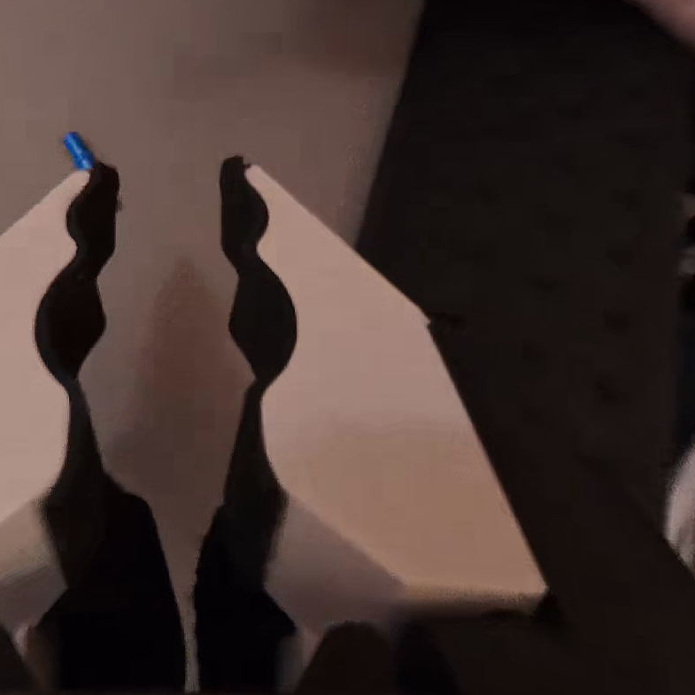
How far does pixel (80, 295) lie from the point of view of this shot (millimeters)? about 97 mm
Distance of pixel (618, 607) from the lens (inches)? about 2.9 in
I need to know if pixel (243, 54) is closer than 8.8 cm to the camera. no
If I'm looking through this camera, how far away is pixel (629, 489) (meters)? about 0.216 m
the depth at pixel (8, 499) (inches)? about 2.7 in
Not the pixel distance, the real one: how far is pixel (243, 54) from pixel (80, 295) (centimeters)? about 14.8 cm
